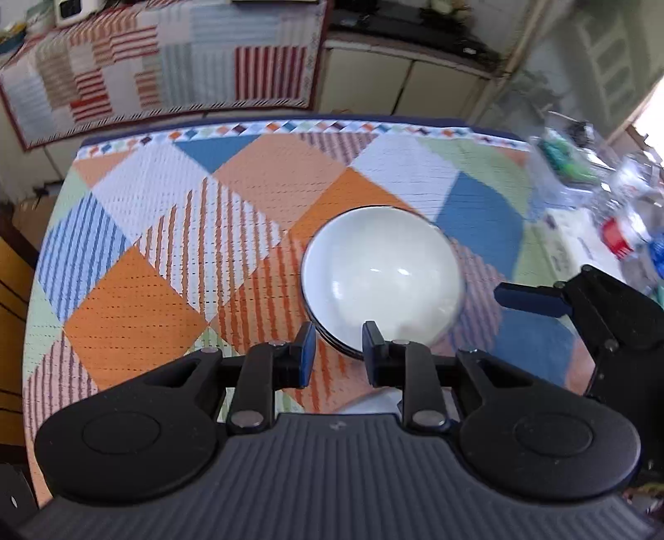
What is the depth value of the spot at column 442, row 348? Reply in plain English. Somewhere near 10.8 inches.
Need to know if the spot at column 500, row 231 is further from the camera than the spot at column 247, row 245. yes
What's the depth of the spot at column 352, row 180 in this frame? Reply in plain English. Roughly 14.1 inches.
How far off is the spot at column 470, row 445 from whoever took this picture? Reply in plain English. Depth: 1.9 inches.
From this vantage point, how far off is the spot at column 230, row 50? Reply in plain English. Estimated at 31.9 inches.
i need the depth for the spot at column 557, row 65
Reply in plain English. Estimated at 49.8 inches.
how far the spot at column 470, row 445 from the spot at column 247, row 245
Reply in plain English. About 10.8 inches, straight-line.
